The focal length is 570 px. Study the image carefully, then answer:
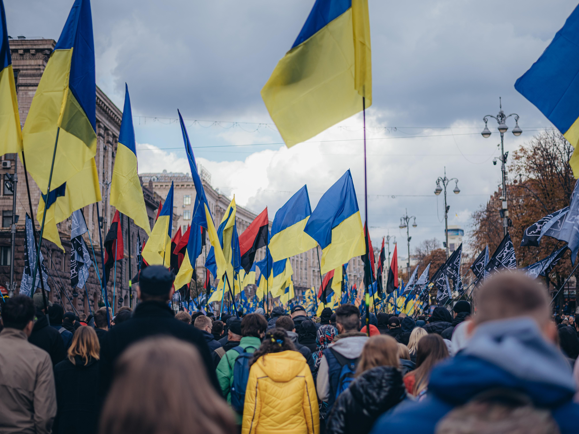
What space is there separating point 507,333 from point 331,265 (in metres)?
10.5

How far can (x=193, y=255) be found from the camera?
14794 millimetres

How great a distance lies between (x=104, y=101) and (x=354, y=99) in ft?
158

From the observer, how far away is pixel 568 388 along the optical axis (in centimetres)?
185

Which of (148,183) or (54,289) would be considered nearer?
(54,289)

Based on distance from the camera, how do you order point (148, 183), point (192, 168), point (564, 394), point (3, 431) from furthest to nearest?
1. point (148, 183)
2. point (192, 168)
3. point (3, 431)
4. point (564, 394)

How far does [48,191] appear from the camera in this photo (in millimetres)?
7427

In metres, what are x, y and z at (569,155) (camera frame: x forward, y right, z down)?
(30.57, 15.18, -3.35)

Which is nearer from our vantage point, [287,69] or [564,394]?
[564,394]

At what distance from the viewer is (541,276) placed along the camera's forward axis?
97.3ft

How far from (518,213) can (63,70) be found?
105 feet

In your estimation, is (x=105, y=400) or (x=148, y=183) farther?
(x=148, y=183)

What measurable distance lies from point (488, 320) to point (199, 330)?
2.29 m

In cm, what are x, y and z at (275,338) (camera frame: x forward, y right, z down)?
(492, -12, 105)

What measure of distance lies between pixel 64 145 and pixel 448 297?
565 inches

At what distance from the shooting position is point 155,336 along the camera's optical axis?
7.13ft

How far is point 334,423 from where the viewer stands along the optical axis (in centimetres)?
336

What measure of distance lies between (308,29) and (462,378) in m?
5.52

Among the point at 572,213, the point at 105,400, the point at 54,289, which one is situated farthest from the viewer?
the point at 54,289

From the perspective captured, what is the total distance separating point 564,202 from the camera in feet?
99.0

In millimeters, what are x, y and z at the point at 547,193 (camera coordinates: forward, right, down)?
(31249, 14288, -1303)

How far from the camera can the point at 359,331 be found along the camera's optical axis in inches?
199

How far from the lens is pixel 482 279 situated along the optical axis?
16053mm
